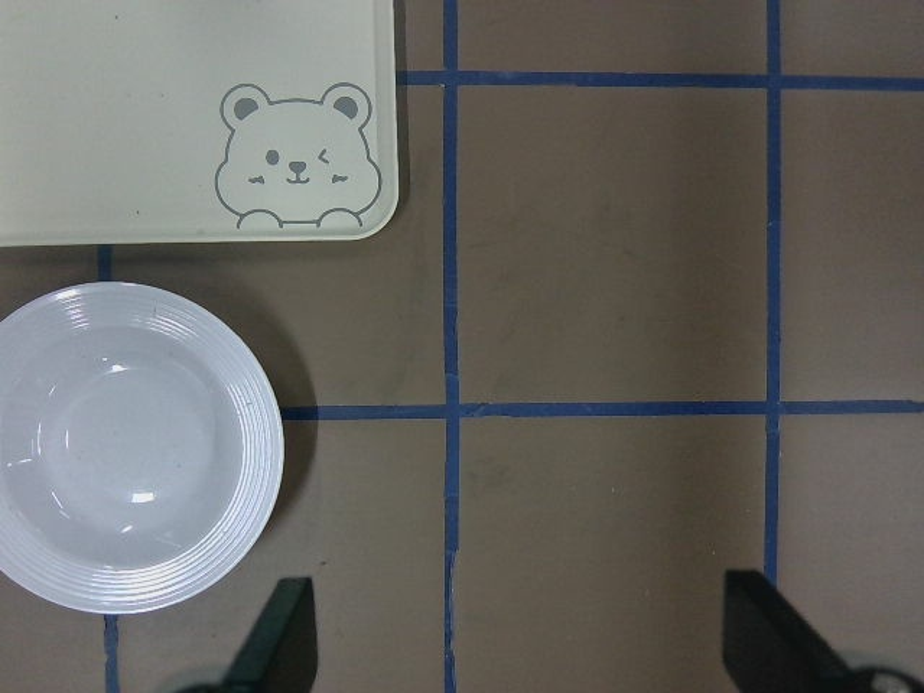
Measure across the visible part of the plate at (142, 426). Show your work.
Actual span ≈ 22.0 cm
Edge pixels: (141, 286), (141, 611)
Span in pixels = 611 - 286 = 325 px
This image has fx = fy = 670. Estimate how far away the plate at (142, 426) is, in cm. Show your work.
Distance from the camera = focal length × actual span / span in pixels = 670 × 22.0 / 325 = 45.4 cm
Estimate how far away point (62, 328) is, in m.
0.445
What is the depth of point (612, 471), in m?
0.493
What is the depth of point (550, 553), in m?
0.494
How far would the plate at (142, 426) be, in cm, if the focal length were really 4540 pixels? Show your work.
Distance from the camera = focal length × actual span / span in pixels = 4540 × 22.0 / 325 = 307.3 cm
